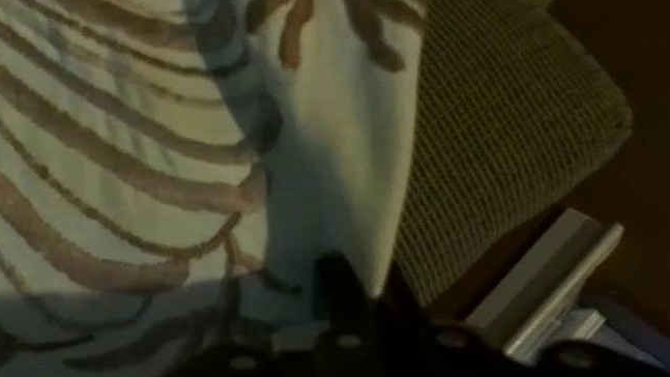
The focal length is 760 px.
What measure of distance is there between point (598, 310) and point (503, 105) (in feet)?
1.203

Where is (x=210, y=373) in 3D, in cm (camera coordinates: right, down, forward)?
(-1.9, 2.8, 11.4)

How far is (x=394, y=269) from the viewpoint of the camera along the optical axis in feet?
0.537

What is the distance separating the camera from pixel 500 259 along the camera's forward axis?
784mm

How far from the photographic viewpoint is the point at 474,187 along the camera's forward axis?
0.495 m

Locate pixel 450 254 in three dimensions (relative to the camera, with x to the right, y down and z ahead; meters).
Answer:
(0.072, 0.042, 0.500)

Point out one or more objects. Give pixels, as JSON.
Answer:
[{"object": "pillow", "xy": [2, 99]}]

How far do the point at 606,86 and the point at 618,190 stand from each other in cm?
28.7

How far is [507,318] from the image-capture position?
2.515 ft

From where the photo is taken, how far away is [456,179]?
19.26 inches

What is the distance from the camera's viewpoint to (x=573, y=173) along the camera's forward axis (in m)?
0.533

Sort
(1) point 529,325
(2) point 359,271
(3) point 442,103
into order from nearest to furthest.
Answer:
(2) point 359,271 < (3) point 442,103 < (1) point 529,325

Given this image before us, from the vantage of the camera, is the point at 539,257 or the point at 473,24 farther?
the point at 539,257

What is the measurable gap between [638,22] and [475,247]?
0.441 metres

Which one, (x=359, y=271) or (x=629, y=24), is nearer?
(x=359, y=271)

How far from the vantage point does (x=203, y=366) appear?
0.116 metres

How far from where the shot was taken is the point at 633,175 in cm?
79.6

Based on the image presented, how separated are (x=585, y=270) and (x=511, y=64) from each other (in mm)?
335
